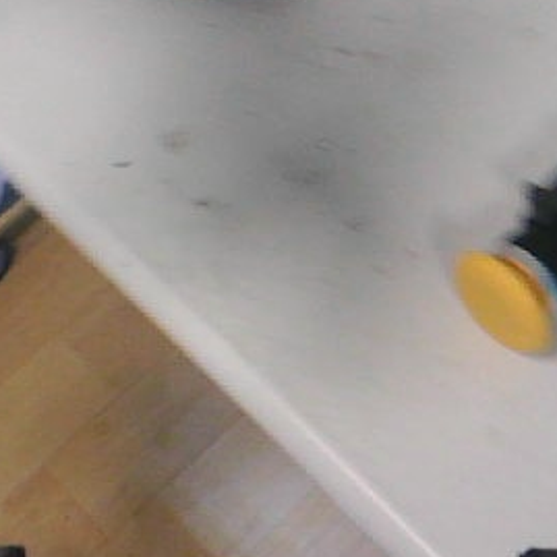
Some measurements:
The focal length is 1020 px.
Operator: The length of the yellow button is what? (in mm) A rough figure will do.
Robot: 41 millimetres
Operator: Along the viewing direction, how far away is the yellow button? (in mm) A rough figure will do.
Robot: 326 millimetres
